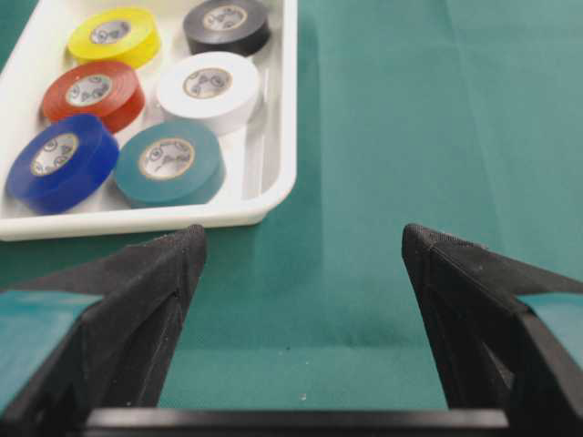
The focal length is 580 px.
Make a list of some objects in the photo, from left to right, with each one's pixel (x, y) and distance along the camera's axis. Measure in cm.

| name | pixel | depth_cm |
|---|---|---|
| blue tape roll | [68, 160] | 37.4 |
| red tape roll | [111, 91] | 43.7 |
| yellow tape roll | [129, 35] | 48.5 |
| blue tape roll | [176, 162] | 38.8 |
| white tape roll | [219, 91] | 42.1 |
| black tape roll | [237, 26] | 47.4 |
| white plastic tray | [260, 157] | 40.1 |

